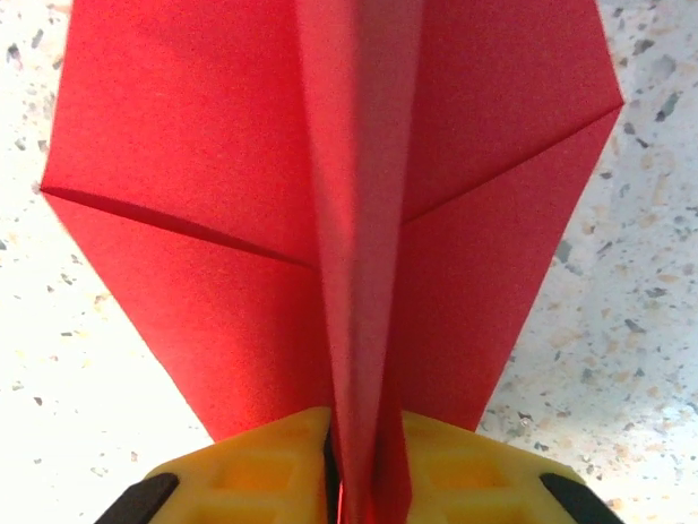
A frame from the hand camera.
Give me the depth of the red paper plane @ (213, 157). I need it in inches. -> From the lens, the red paper plane @ (213, 157) is about 3.0 in away.
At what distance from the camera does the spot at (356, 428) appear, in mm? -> The z-distance from the camera to the spot at (356, 428) is 70 mm.
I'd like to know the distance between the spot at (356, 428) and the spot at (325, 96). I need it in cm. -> Going straight from the spot at (356, 428) to the spot at (325, 96) covers 5.3 cm.
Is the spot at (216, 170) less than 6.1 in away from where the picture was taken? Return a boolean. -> True
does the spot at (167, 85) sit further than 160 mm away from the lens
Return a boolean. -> False
